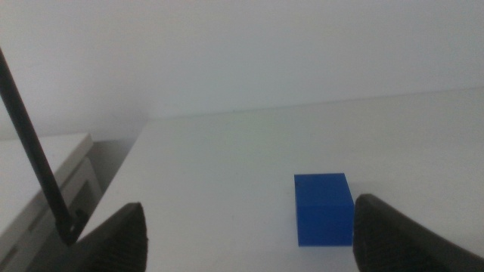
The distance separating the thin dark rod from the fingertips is 40.5 cm.
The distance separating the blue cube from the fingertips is 20.2 cm.
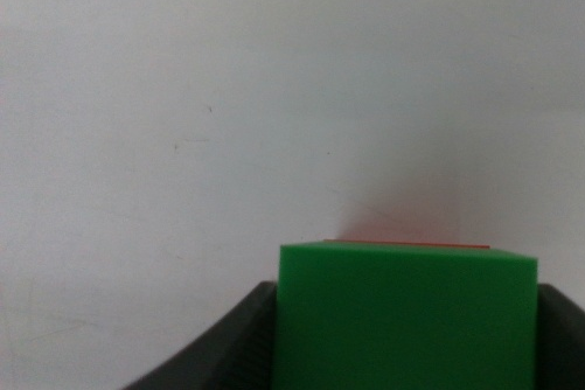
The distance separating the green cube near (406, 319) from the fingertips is 1.8 cm.
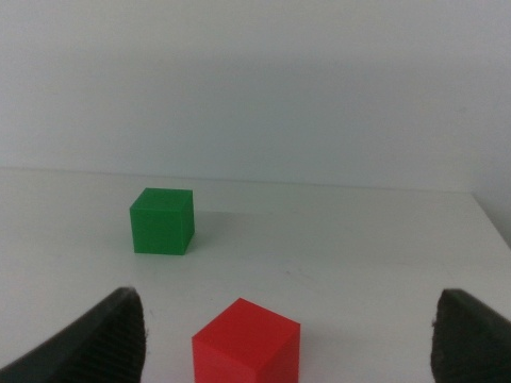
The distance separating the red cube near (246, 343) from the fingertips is 17.4 cm.
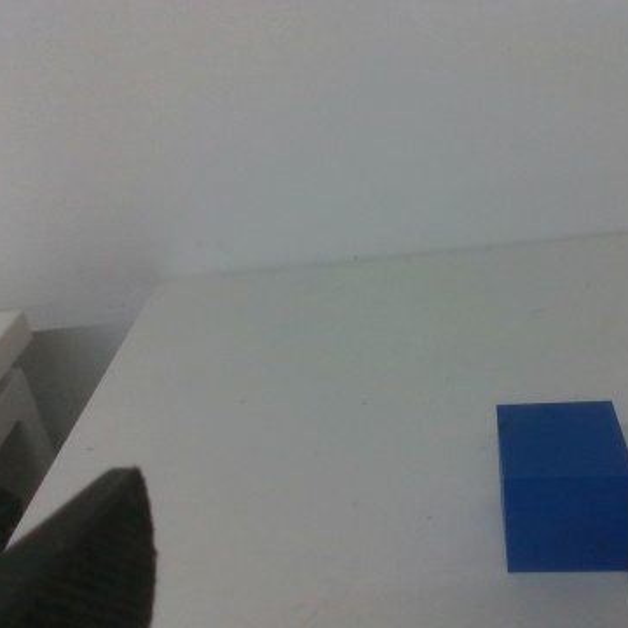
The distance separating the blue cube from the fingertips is 20.2 cm.
